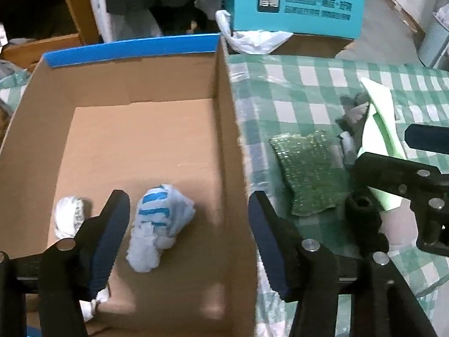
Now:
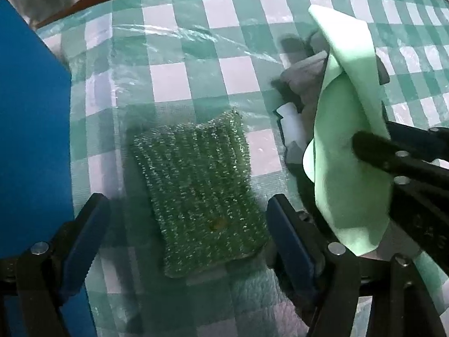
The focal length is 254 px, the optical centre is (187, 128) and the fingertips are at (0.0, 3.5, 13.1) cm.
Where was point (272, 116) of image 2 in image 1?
[336, 138]
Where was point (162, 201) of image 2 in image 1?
[291, 171]
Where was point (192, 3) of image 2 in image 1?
[293, 67]
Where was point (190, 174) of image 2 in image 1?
[303, 159]
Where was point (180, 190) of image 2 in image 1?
[299, 166]
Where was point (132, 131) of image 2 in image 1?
[270, 134]
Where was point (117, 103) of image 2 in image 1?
[259, 117]
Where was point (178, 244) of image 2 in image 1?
[300, 195]
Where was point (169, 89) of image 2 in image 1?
[285, 115]
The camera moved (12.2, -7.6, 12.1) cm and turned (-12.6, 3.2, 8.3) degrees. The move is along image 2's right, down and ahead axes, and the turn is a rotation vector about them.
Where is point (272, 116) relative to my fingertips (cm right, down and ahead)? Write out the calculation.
In image 1: (336, 138)
Lens distortion: large, but it has little effect on this depth
With the camera's turn undone = (336, 138) rotated by (12.6, -3.2, -8.3) degrees = (317, 62)
Parallax in y = 62 - 116 = -54 px
Pixels from centre = 62 - 128 = -66 px
Depth = (focal length × move down - pixels from centre × move ahead) / parallax = (254 × (-7.6) - (-66) × 12.1) / (-54) = (-1930.4 - (-798.6)) / (-54) = -1131.8 / (-54) = 21.0 cm
Right of the camera ≈ 7.3 cm
Down from the camera ≈ -1.0 cm
From the fingertips = (right, down, depth) - fingertips = (7.3, -1.0, 21.0) - (0.0, 3.5, 13.1) = (7.3, -4.5, 7.9) cm
Between the fingers? no
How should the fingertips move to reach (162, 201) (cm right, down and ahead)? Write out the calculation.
In image 1: (291, 171)
Lens distortion: too large to triangulate
Depth ≈ 16.1 cm
Right of the camera ≈ -1.6 cm
Down from the camera ≈ 4.8 cm
From the fingertips = (right, down, depth) - fingertips = (-1.6, 4.8, 16.1) - (0.0, 3.5, 13.1) = (-1.6, 1.3, 3.0) cm
Between the fingers? no
